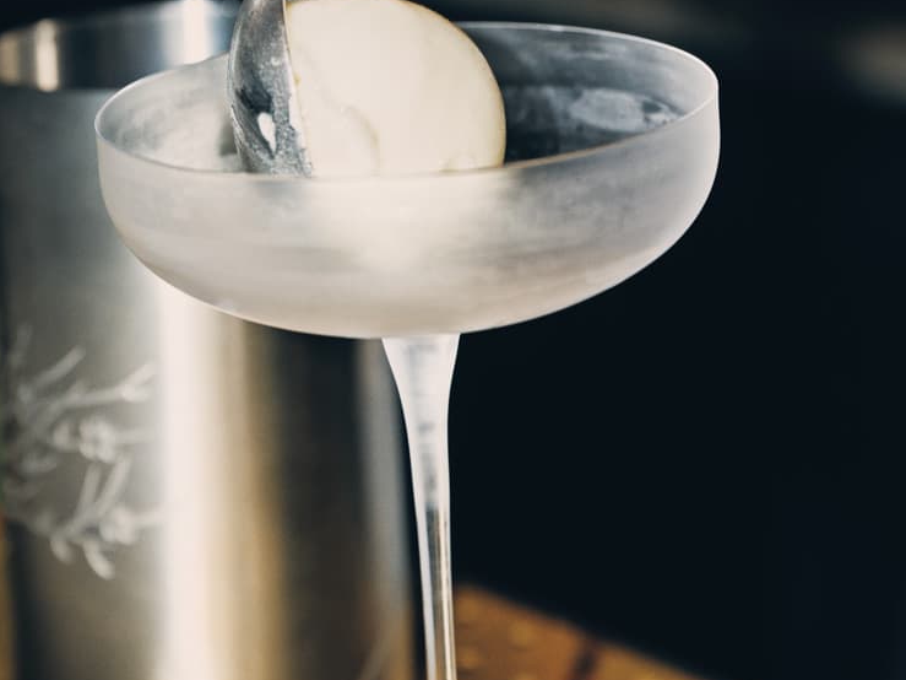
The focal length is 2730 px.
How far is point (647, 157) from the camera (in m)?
0.385
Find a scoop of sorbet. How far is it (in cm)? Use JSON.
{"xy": [390, 88], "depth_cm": 42.9}
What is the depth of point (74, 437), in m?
0.456
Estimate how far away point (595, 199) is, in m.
0.382
